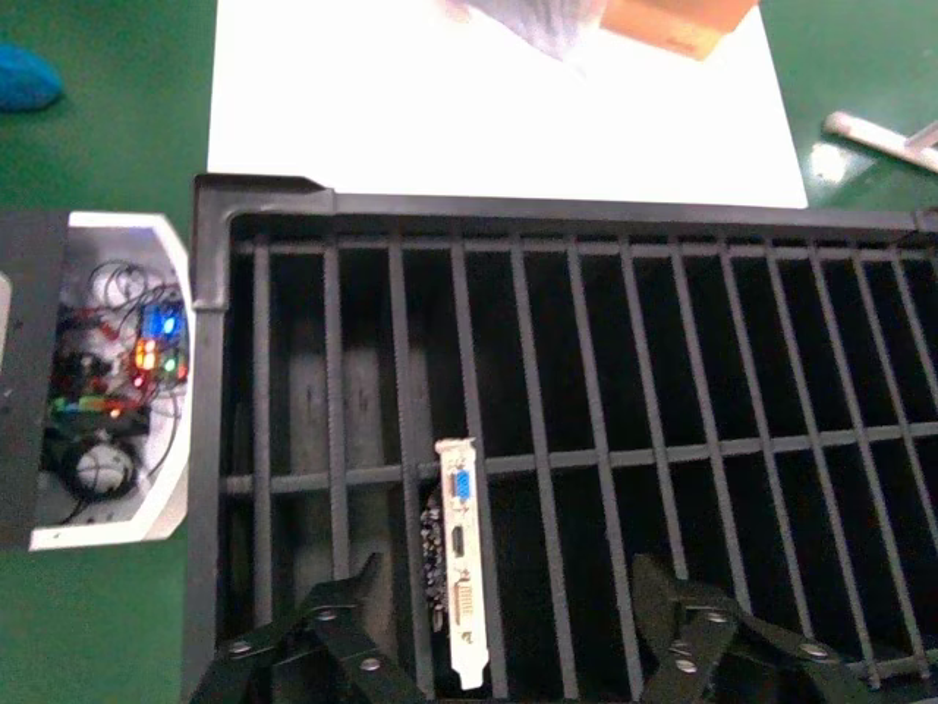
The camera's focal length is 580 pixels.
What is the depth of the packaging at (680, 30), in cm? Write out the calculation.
True size ≈ 12.6 cm
Edge pixels: (610, 30), (733, 30)
Size in pixels = 733 − 610 = 123 px
Distance = focal length × true size / size in pixels = 580 × 12.6 / 123 = 59.4 cm
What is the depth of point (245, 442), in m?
0.34
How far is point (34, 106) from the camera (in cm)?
116.1
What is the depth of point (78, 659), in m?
0.93
